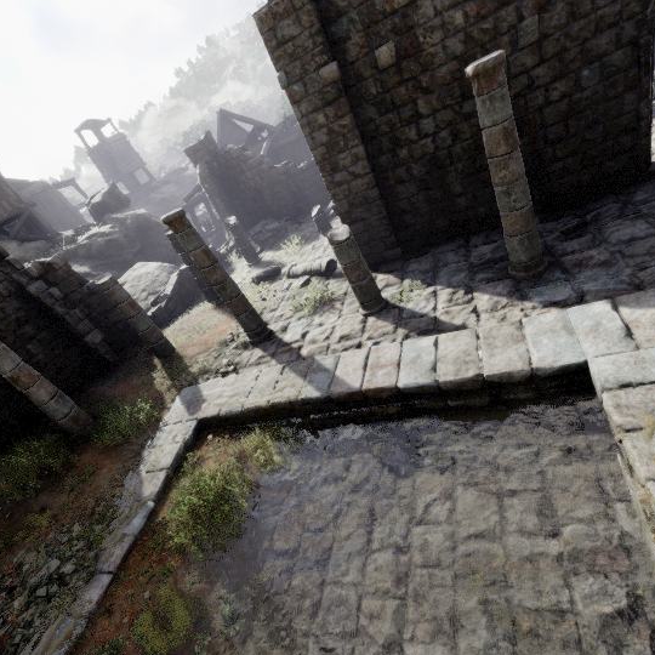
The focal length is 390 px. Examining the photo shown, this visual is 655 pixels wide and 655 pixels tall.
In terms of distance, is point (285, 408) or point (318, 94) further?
point (318, 94)

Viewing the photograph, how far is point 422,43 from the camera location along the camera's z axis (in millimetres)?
8697

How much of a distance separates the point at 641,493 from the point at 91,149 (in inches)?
2193

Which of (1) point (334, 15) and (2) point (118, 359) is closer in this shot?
(1) point (334, 15)

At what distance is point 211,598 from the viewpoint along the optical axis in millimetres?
5480

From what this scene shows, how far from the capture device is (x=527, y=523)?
4.55 m

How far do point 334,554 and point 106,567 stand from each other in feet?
13.4

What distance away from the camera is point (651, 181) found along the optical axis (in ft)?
29.3

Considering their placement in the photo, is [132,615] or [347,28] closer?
[132,615]

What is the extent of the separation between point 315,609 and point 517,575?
8.13 feet

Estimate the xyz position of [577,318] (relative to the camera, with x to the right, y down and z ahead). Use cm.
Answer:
(385, -12, 604)

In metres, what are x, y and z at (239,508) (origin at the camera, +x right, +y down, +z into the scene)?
(-1.55, 3.21, 6.66)

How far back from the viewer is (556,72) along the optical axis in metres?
8.53

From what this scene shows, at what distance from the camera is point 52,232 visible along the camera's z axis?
27.0 m

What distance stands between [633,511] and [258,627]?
471 cm

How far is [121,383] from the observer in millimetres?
11486

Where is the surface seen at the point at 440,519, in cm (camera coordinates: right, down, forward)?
(150, 255, 502)

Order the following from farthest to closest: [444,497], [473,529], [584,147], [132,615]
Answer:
[584,147], [132,615], [444,497], [473,529]

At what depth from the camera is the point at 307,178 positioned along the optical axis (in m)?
20.8

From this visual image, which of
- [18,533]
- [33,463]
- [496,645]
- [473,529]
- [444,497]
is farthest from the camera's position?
[33,463]

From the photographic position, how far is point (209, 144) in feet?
68.8

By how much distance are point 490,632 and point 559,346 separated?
3855 millimetres

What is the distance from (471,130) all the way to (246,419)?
8404 mm
